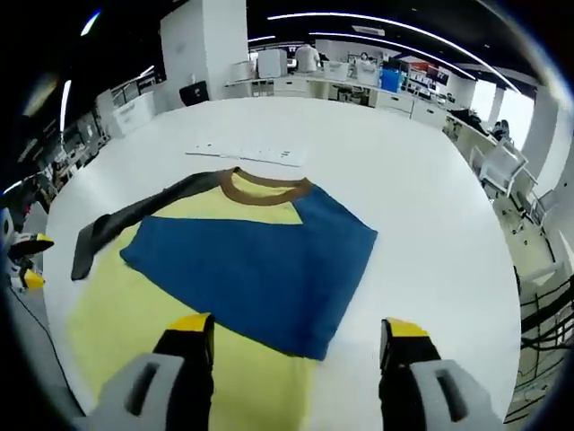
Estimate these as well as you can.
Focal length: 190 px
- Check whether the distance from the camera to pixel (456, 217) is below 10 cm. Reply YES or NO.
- NO
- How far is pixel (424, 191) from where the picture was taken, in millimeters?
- 268 mm
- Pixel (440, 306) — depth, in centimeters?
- 15 cm
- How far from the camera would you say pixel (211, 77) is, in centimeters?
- 172 cm
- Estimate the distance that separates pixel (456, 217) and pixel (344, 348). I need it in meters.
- 0.28 m
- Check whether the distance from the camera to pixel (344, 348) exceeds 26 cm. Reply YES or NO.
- NO
